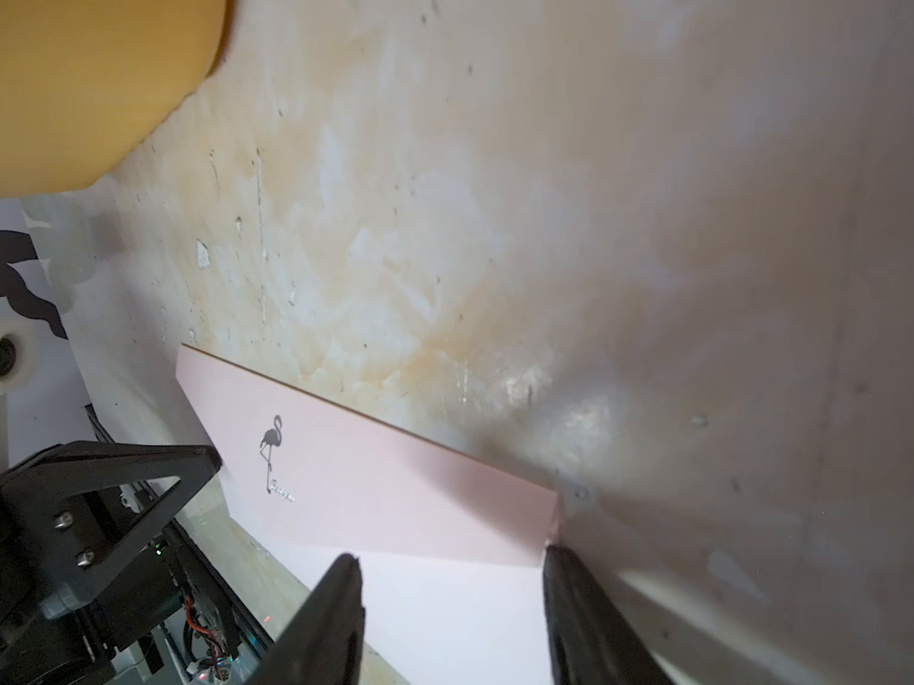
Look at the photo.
- Is the pale pink envelope leftward or rightward of the gripper?
= left
- Camera distance of the pale pink envelope? Use m.
= 0.158
